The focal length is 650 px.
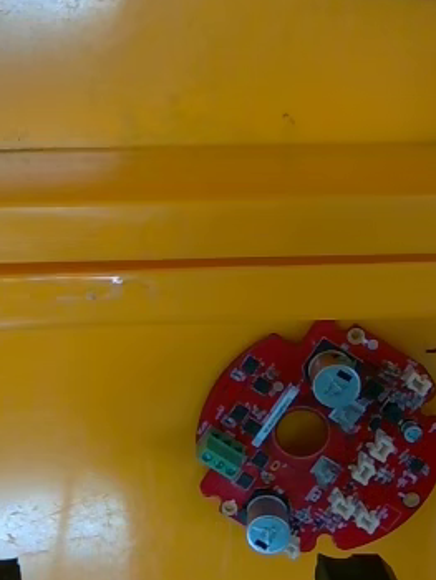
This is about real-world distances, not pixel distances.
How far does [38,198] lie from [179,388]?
10.8cm

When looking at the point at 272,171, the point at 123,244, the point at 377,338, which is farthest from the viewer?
the point at 377,338

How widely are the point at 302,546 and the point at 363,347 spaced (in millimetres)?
87

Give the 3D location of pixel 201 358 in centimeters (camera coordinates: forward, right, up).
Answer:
(24.3, -0.6, -2.5)

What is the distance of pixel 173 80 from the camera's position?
209mm

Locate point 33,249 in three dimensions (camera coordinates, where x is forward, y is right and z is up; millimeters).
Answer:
(158, -46, 10)

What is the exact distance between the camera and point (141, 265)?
6.39 inches

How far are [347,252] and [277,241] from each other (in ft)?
0.059

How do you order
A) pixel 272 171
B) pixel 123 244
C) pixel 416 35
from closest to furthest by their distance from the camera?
1. pixel 123 244
2. pixel 272 171
3. pixel 416 35

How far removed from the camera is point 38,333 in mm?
233

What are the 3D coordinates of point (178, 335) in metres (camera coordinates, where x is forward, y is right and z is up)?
(0.239, -0.015, -0.017)

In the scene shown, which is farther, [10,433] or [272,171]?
[10,433]

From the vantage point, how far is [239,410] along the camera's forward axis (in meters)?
0.243

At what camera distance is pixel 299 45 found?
0.209 meters

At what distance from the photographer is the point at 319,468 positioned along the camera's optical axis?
251mm

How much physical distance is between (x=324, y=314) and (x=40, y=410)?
125 mm

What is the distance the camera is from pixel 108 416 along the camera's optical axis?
0.810 ft

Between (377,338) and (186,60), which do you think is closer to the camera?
(186,60)

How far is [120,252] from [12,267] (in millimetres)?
27

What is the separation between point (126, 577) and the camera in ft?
0.895

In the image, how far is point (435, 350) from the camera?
253 millimetres

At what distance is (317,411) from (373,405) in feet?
0.067

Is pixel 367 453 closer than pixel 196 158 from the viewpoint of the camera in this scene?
No
